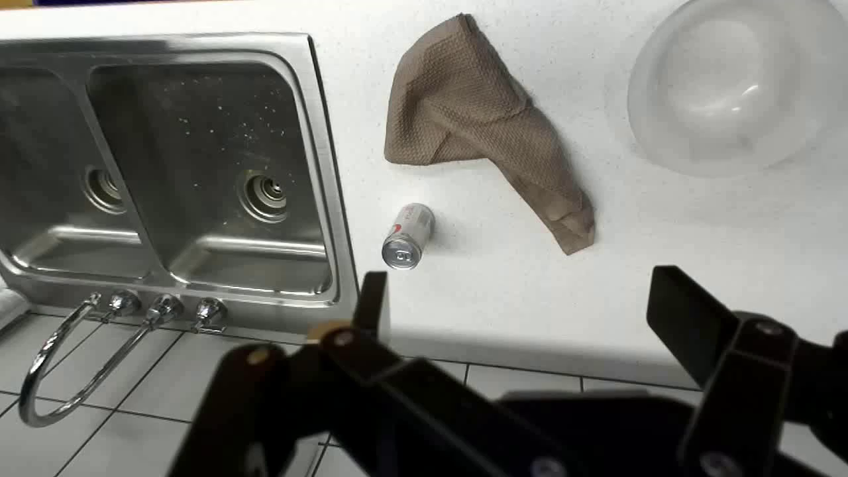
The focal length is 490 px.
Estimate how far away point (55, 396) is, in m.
0.906
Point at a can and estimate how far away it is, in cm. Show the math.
Pixel: (405, 244)
Opposite edges: (391, 227), (425, 244)
Size in pixels = √((425 - 391)² + (244 - 227)²) = 38 px
True size ≈ 5.5 cm
Distance from the camera = focal length · true size / size in pixels = 490 · 5.5 / 38 = 70.9 cm
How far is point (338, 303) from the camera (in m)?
0.881
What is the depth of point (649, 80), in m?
0.548
